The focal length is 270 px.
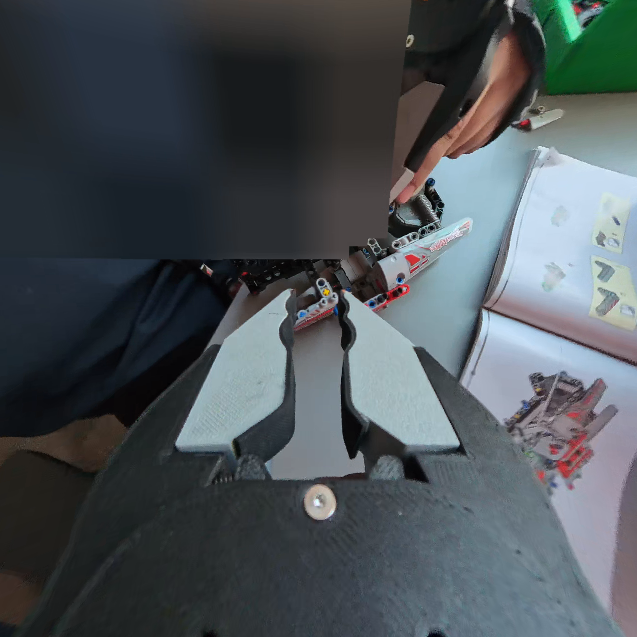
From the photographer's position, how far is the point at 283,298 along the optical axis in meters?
0.12

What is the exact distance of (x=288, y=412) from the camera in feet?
0.24

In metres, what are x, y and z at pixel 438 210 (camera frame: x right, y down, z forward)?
(0.097, -0.088, 0.217)

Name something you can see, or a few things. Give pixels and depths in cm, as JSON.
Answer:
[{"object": "model", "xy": [389, 272], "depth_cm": 20.1}, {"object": "green bin", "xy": [593, 52], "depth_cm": 26.2}, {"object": "small grey connector", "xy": [325, 293], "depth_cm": 19.7}]

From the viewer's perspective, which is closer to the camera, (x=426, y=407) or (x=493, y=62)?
(x=426, y=407)

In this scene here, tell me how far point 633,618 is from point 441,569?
0.915 ft

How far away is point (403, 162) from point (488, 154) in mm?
200

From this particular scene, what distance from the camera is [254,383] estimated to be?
79 mm

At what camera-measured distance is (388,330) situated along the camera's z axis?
4.06 inches

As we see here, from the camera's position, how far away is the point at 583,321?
21.5 centimetres

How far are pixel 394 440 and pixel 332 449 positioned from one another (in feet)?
0.55

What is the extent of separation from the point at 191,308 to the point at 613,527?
0.40m

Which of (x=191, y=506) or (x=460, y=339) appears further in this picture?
(x=460, y=339)

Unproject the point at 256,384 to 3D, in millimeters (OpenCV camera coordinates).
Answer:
(-18, 20, 79)

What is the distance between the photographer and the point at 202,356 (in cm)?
9.0

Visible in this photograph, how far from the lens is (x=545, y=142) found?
0.948ft

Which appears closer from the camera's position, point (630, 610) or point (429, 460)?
point (429, 460)

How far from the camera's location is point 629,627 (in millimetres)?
174
